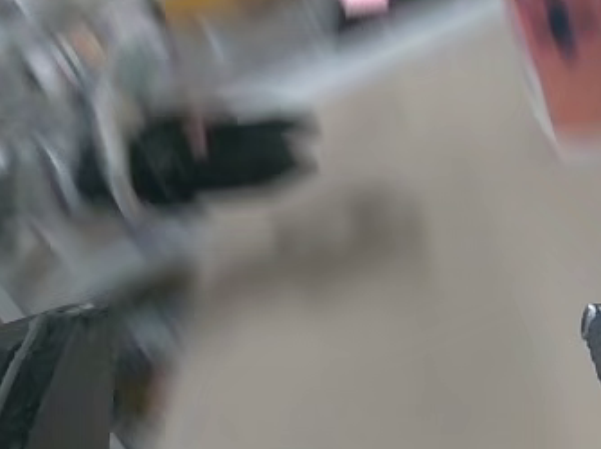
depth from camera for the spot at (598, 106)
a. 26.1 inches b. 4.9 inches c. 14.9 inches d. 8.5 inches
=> c.
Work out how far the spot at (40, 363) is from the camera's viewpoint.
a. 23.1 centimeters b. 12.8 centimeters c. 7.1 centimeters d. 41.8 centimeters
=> c.
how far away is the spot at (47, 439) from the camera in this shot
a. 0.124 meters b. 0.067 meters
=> b.
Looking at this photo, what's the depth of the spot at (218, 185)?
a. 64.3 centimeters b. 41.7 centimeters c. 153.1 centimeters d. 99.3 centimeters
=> b.
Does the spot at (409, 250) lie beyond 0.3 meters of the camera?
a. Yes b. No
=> a.
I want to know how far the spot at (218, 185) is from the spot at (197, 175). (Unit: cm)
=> 1.4 centimeters
